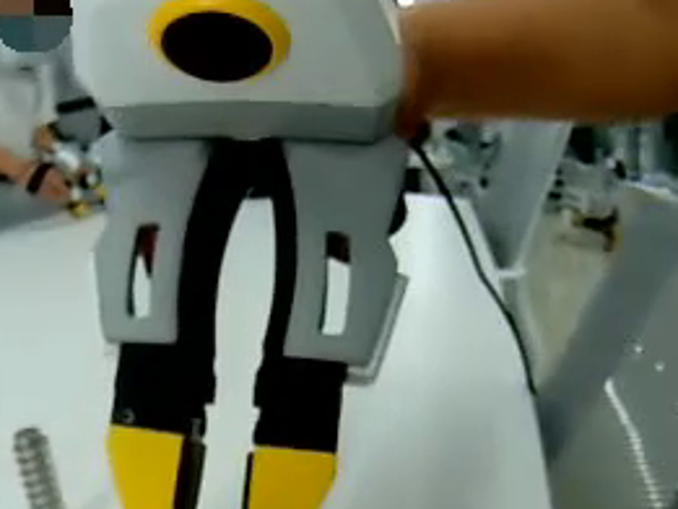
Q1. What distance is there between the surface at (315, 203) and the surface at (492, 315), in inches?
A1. ~17.3 in

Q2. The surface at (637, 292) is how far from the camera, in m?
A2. ~0.314 m

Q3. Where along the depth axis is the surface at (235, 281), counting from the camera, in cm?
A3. ~63.9 cm

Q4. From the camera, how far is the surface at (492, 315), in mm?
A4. ~546 mm

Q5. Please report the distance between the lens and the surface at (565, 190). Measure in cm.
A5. ~510.2 cm

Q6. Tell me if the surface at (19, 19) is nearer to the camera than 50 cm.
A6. Nope

